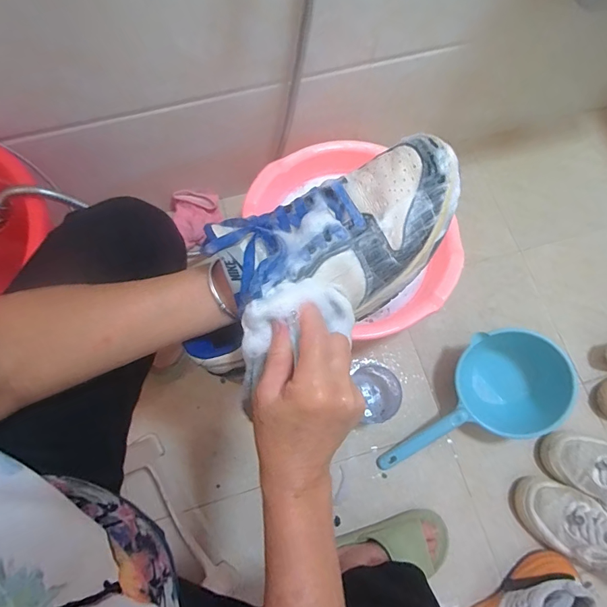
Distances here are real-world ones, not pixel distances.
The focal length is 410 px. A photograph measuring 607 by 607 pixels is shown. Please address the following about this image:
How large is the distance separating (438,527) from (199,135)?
31.57 inches

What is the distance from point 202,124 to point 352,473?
679mm

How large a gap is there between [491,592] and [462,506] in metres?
0.14

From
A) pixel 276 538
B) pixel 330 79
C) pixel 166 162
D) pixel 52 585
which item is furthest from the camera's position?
pixel 166 162

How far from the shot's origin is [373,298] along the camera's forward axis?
334 millimetres

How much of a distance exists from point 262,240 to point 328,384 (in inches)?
4.79

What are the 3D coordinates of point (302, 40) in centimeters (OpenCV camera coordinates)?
(-0.1, -38.4, 59.2)

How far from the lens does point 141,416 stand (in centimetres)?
76.2

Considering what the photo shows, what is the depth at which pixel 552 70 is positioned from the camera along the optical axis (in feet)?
2.52

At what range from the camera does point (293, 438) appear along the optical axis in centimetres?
27.2

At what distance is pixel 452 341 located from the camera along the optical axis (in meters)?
0.84

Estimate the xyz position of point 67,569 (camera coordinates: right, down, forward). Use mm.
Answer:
(-138, 155, 237)

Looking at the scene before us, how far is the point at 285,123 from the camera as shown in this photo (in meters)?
0.73

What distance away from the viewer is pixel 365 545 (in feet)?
2.19

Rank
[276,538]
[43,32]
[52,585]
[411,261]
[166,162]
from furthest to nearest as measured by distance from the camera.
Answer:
1. [166,162]
2. [43,32]
3. [411,261]
4. [276,538]
5. [52,585]

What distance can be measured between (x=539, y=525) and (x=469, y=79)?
803 millimetres

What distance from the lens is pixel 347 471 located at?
29.68 inches

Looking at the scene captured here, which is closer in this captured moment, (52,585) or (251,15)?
(52,585)

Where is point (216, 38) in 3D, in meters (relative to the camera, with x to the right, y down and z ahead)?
(-0.117, -0.360, 0.550)

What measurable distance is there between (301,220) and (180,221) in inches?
24.21

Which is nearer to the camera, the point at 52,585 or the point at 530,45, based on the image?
the point at 52,585

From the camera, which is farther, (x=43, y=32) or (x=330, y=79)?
(x=330, y=79)

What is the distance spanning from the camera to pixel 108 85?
58.3 centimetres
